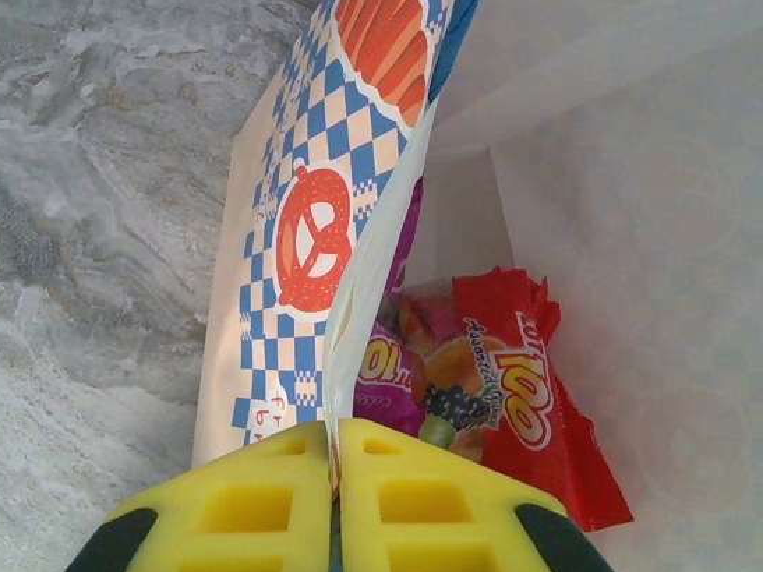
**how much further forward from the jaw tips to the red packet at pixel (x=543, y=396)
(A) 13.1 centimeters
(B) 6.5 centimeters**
(A)

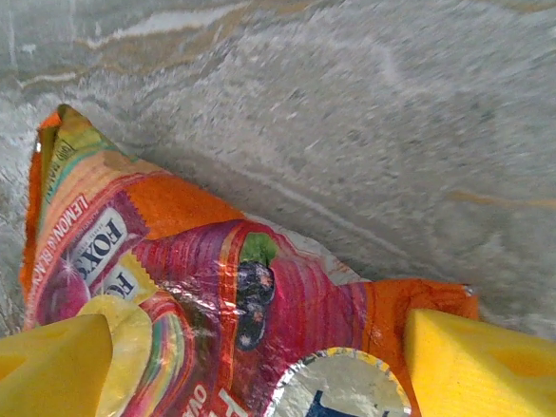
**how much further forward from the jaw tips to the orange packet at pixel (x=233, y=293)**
0.8 centimeters

